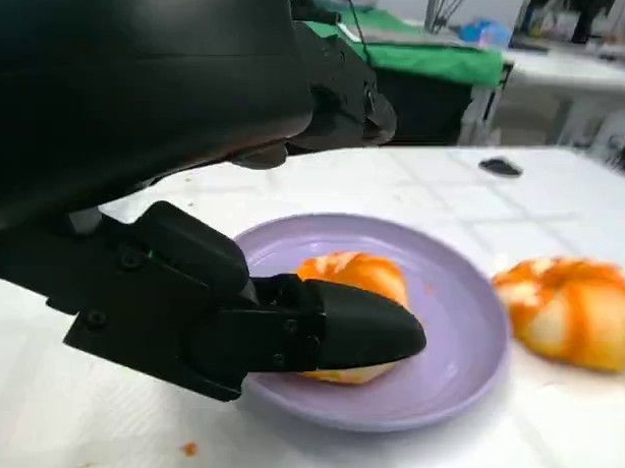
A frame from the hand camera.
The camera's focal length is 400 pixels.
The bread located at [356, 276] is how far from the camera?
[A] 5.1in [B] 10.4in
B
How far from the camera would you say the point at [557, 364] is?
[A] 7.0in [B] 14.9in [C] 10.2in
C
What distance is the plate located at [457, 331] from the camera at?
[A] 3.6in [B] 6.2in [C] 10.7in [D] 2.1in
C
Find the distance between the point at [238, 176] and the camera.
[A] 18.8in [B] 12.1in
A
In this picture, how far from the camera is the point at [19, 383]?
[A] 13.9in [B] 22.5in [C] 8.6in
C
